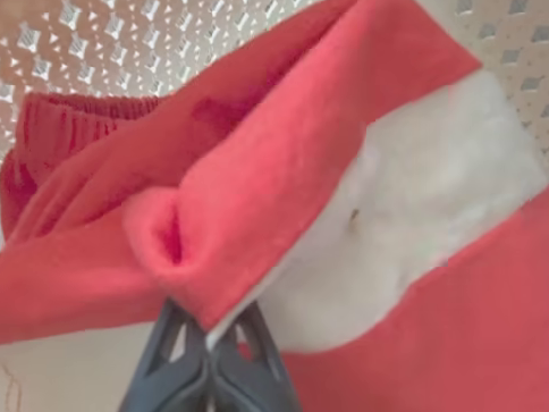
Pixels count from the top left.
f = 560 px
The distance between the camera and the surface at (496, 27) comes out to 20.2 cm.
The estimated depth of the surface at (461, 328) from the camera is 13.1 cm.
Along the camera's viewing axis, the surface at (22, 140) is 15.2 cm out.
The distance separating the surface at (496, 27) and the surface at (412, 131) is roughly 9.3 cm.
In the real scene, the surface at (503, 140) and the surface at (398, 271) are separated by 4.3 cm, point to point.
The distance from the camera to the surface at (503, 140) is 14.1 cm.
